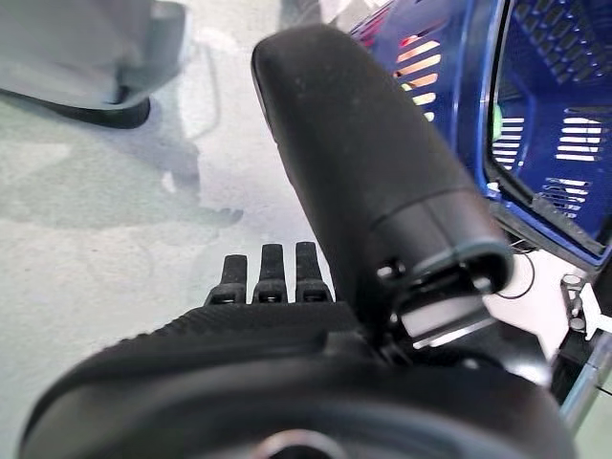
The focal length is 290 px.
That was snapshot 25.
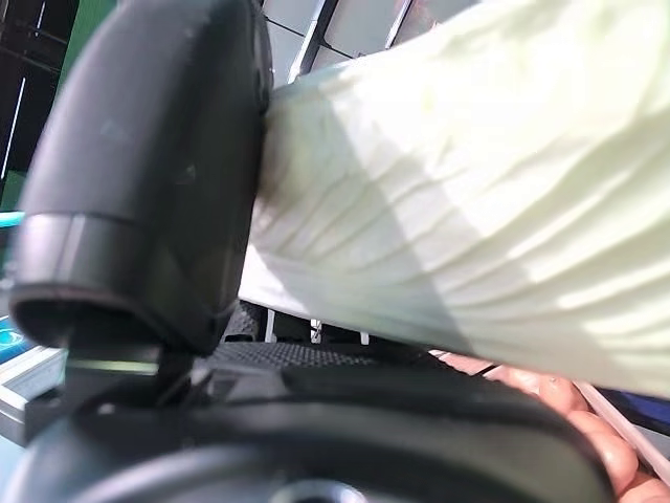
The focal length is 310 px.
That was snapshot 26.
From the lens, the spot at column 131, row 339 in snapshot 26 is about 5.2 cm away.
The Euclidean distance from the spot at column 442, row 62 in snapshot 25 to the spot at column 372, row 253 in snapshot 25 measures 25.8 cm.
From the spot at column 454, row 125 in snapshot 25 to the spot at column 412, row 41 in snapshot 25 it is 11.4 cm.
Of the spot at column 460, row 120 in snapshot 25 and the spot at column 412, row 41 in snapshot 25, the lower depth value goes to the spot at column 460, row 120 in snapshot 25.
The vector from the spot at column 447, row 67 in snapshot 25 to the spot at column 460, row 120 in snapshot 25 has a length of 4.8 cm.
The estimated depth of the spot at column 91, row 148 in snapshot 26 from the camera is 5.0 cm.
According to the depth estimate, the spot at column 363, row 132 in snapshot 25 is 6.1 cm from the camera.
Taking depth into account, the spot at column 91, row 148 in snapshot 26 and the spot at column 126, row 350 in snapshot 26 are 3.3 cm apart.
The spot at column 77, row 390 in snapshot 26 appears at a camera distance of 5.1 cm.
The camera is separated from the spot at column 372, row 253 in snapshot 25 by 5.3 cm.
